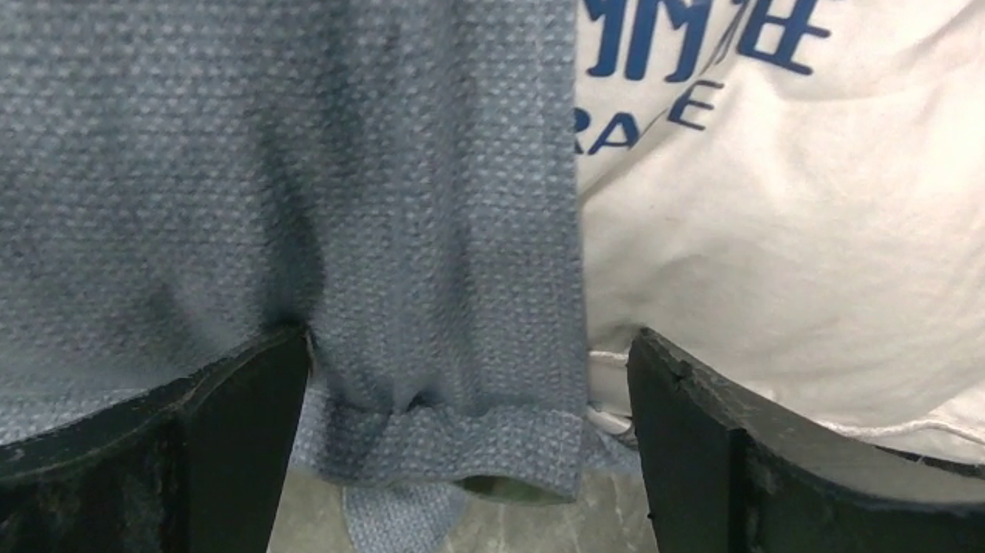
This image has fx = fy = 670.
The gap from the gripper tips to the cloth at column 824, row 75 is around 3.4 inches.
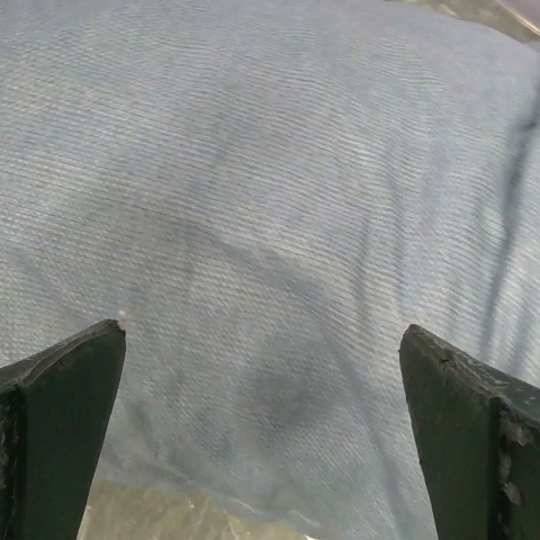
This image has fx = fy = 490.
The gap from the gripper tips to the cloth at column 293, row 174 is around 3.7 inches.
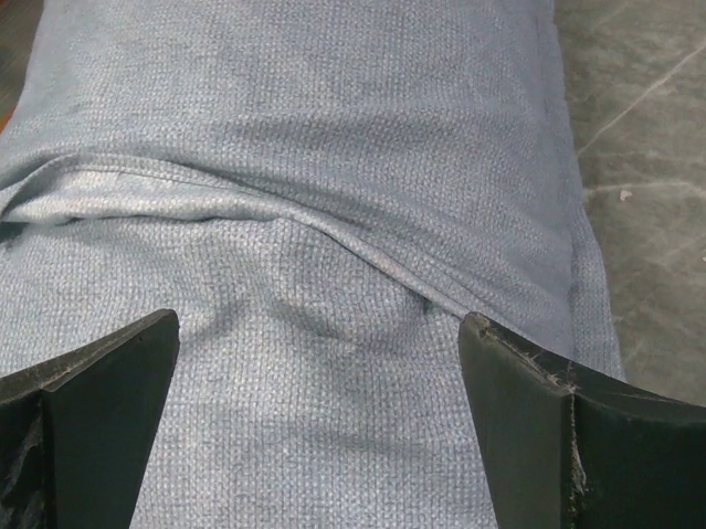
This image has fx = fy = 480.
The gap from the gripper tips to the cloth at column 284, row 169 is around 3.0 inches.
